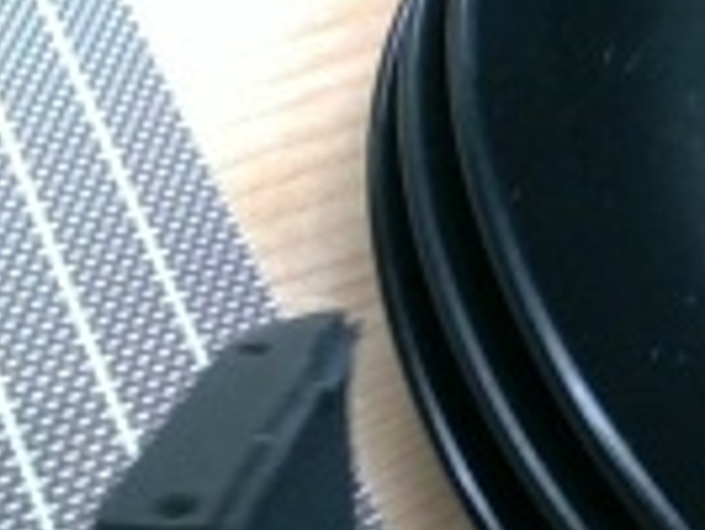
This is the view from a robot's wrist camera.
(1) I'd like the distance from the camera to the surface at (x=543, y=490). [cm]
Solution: 11.6 cm
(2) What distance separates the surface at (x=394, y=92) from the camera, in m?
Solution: 0.155 m
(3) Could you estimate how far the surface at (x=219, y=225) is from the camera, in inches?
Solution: 7.0 in
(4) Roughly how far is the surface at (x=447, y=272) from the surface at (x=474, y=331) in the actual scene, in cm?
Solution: 0.8 cm
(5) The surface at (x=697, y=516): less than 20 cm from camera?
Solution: Yes
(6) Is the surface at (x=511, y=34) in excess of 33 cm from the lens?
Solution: No
